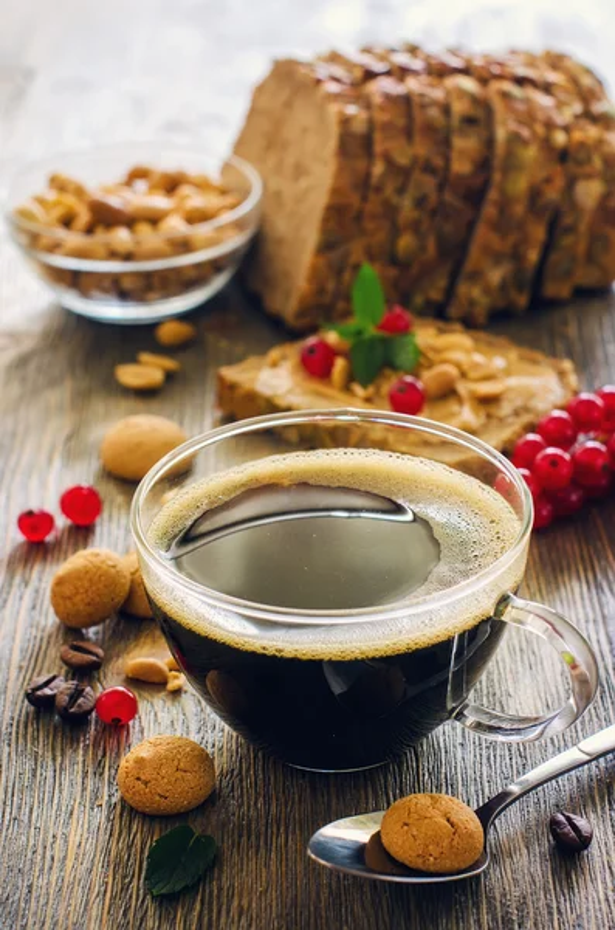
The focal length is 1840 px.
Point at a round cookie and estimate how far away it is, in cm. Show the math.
Position in the image: (432, 833)
Opposite edges: (381, 825), (484, 842)
Apparent size = sqrt((484 - 381)^2 + (842 - 825)^2) = 104 px
True size: about 2.3 cm
Distance from the camera = focal length * true size / apparent size = 1840 * 2.3 / 104 = 40.7 cm
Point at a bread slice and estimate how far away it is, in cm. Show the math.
Position in the image: (463, 406)
Opposite edges: (219, 391), (575, 388)
Apparent size = sqrt((575 - 219)^2 + (391 - 388)^2) = 356 px
True size: about 12.0 cm
Distance from the camera = focal length * true size / apparent size = 1840 * 12.0 / 356 = 62.0 cm
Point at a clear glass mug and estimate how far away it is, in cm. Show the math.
Position in the image: (313, 651)
Opposite edges: (137, 544), (592, 698)
Apparent size = sqrt((592 - 137)^2 + (698 - 544)^2) = 480 px
True size: about 11.0 cm
Distance from the camera = focal length * true size / apparent size = 1840 * 11.0 / 480 = 42.2 cm
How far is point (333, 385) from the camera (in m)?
0.615
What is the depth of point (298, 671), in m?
0.410
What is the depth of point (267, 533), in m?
0.446
